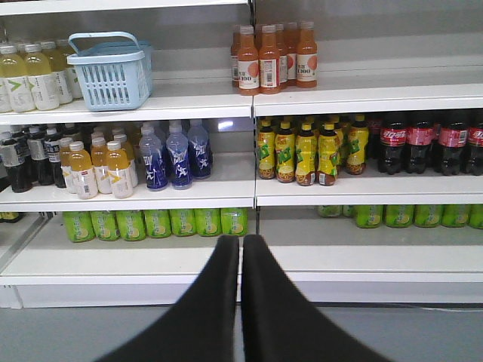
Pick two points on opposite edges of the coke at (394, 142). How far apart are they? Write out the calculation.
Real span ≈ 7.2 cm
Edge pixels: (380, 142), (403, 143)
Span in the image = sqrt((403 - 380)^2 + (143 - 142)^2) = 23 px
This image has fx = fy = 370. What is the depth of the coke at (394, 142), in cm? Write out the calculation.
Distance from the camera = focal length * real span / span in the image = 370 * 7.2 / 23 = 115.8 cm
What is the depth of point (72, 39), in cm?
103.6
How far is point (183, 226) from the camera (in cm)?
142.9
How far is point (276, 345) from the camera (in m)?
0.06
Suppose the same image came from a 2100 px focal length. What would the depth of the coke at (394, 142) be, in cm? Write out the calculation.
Distance from the camera = focal length * real span / span in the image = 2100 * 7.2 / 23 = 657.4 cm
